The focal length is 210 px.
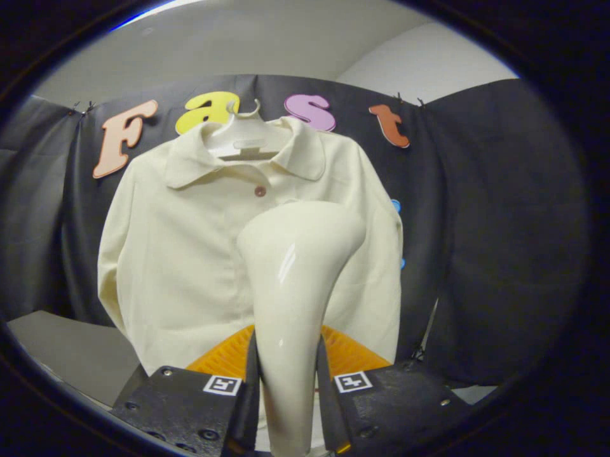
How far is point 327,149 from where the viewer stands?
268 millimetres

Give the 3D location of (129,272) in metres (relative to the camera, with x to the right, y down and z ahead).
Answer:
(-0.203, 0.057, 0.174)

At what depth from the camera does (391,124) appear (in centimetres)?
71.4

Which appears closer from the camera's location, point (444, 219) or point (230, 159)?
point (230, 159)

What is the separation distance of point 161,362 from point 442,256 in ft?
3.013

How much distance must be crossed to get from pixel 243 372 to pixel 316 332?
4.7 centimetres

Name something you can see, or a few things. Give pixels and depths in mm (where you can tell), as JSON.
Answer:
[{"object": "small brown button", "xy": [260, 190], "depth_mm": 229}, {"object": "garment steamer", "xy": [294, 279]}, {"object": "white plastic hanger", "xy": [243, 136]}, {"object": "shirt", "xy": [196, 254], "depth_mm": 200}]

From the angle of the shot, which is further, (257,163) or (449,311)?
(449,311)

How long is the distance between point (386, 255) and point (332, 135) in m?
0.217

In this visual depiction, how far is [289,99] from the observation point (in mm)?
607

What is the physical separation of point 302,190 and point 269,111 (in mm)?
537

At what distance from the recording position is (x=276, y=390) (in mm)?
82

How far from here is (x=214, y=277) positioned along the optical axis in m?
0.199

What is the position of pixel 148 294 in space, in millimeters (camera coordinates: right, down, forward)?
(-174, 83, 173)

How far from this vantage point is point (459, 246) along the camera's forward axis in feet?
2.348

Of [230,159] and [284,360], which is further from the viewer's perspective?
[230,159]

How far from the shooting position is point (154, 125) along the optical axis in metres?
0.467

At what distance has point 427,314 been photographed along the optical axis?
2.277 ft
